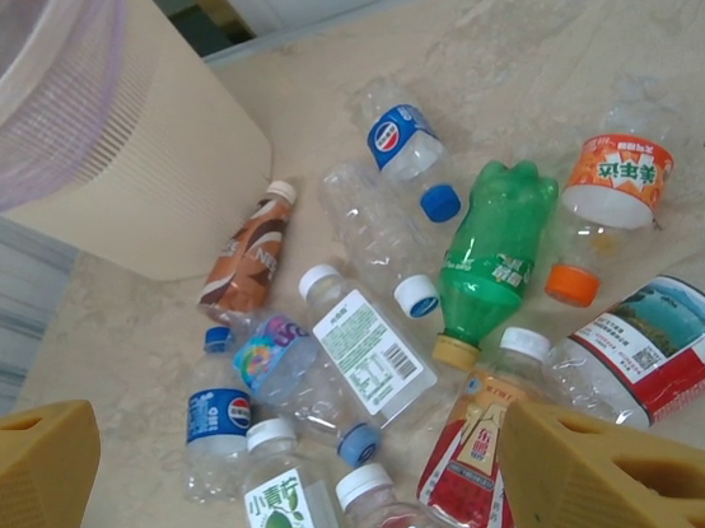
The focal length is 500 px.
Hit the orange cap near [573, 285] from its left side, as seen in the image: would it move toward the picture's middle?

no

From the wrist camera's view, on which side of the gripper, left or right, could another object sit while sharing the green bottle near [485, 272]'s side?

right

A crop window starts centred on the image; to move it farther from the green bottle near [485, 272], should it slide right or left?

left

